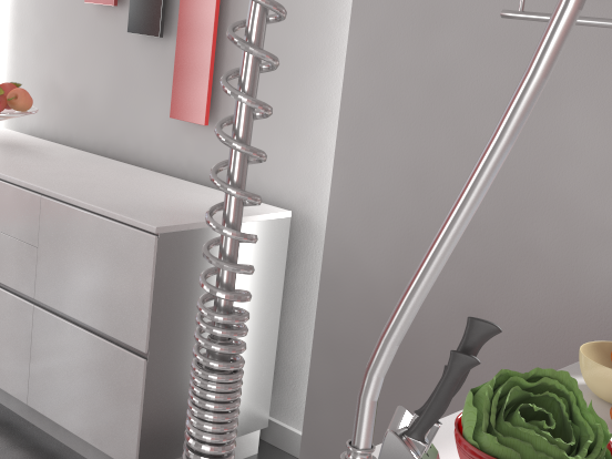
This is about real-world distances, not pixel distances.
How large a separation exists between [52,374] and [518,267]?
1.63 m

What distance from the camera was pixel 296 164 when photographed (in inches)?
135

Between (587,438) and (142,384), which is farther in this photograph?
(142,384)

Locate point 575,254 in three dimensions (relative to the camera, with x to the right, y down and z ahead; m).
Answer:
(0.69, 0.06, 2.57)

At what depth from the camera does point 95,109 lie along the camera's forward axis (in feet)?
13.7

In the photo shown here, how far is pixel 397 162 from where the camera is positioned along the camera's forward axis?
9.52ft

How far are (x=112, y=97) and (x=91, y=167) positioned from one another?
1.50ft

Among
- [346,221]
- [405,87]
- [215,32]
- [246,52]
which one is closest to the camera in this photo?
[246,52]

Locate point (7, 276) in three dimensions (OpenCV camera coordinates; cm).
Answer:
(-107, 17, 348)

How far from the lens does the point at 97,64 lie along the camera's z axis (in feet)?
13.6

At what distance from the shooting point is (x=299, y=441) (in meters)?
3.53

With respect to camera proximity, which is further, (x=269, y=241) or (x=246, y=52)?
(x=269, y=241)

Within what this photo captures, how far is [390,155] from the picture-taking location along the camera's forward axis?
115 inches

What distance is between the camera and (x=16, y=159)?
12.3 ft

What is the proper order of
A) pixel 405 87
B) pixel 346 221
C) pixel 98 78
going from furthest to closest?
pixel 98 78
pixel 346 221
pixel 405 87

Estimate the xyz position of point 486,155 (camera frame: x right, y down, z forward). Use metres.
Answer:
(0.09, -0.04, 0.48)

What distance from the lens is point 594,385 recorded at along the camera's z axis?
6.30 ft

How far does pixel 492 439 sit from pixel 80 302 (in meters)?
2.09

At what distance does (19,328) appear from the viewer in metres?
3.46

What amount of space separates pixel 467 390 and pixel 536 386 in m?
1.38

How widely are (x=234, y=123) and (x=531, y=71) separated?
199mm

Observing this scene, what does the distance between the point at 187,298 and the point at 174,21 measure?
125cm

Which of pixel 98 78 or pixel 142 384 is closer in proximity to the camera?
pixel 142 384
